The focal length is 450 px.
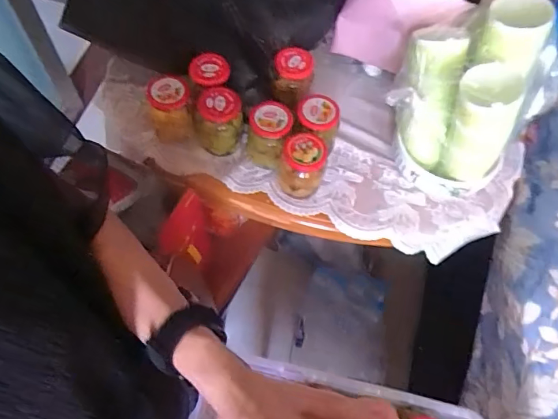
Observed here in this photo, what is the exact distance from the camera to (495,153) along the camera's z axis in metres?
0.707

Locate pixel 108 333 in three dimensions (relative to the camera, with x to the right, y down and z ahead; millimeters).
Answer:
(-126, 91, 331)

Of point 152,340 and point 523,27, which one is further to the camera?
point 523,27

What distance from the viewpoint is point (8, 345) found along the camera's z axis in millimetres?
228

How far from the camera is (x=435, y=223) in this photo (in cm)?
83.1

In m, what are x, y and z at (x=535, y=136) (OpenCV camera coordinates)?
(0.520, -0.149, 0.934)

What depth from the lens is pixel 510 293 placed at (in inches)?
31.28

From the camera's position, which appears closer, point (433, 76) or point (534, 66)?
point (534, 66)

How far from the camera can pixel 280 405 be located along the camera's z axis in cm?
28.7

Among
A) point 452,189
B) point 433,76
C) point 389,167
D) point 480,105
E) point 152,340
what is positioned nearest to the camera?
point 152,340

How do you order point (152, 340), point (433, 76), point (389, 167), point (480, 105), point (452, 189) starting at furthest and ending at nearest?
point (389, 167), point (452, 189), point (433, 76), point (480, 105), point (152, 340)

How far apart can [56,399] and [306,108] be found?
25.01 inches

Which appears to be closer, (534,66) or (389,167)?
(534,66)

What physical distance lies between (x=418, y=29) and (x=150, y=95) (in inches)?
18.28

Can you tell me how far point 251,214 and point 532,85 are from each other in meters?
0.488

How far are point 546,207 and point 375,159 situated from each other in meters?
0.322

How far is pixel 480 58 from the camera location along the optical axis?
0.663 meters

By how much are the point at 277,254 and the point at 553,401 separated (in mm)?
870

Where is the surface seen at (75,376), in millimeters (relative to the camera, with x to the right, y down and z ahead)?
(-124, 102, 274)

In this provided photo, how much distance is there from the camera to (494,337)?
0.848 m

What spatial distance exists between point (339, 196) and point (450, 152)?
210 mm

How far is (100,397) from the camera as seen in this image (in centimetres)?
30.2

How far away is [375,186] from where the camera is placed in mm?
853
